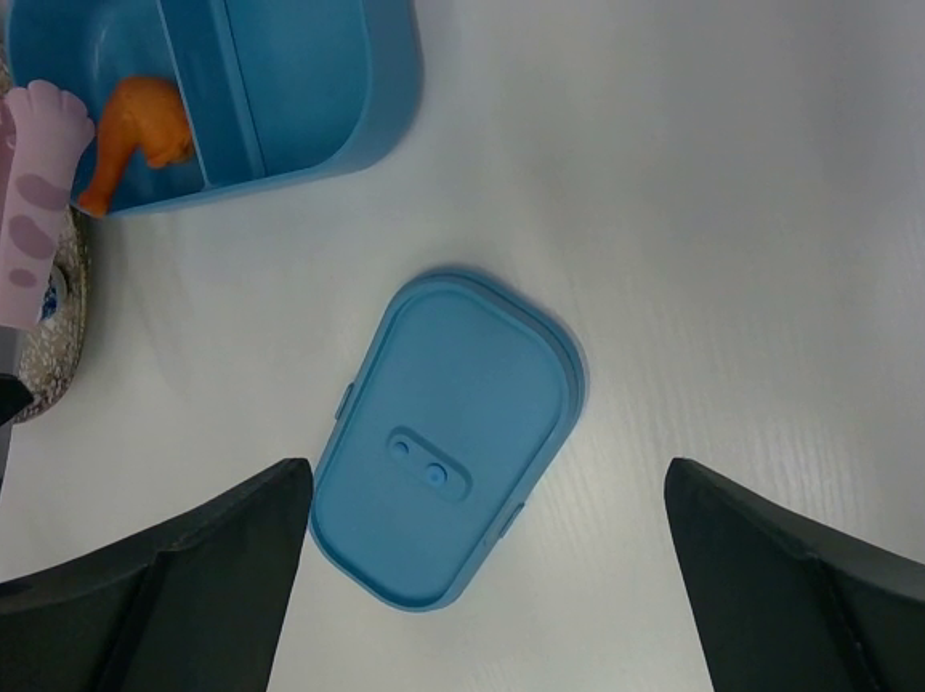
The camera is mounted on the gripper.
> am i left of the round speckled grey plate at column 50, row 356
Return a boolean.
False
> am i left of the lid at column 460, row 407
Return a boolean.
False
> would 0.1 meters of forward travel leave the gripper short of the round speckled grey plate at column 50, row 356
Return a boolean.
True
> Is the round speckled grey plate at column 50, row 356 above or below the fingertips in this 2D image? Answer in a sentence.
In the 2D image, the round speckled grey plate at column 50, row 356 is above the fingertips.
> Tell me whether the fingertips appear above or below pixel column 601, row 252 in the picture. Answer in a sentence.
In the picture, the fingertips are below pixel column 601, row 252.
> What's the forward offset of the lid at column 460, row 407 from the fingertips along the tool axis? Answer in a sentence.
To be level with the lid at column 460, row 407, the gripper must still advance 3.9 inches.
